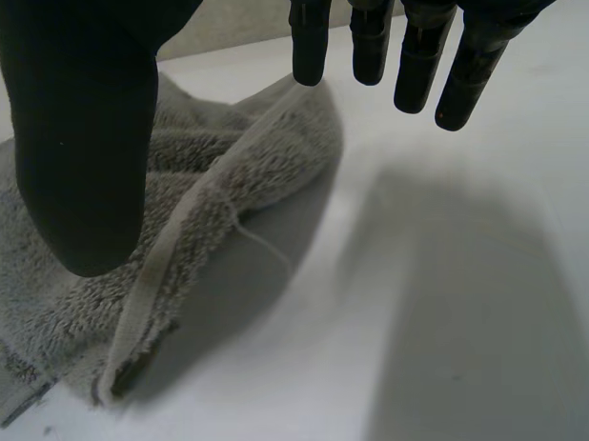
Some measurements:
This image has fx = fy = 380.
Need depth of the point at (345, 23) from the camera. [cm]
64.6cm
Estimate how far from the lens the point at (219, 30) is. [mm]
752mm
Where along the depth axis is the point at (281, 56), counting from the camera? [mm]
615mm
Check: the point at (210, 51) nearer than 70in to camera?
yes
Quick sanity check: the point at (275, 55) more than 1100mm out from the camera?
no
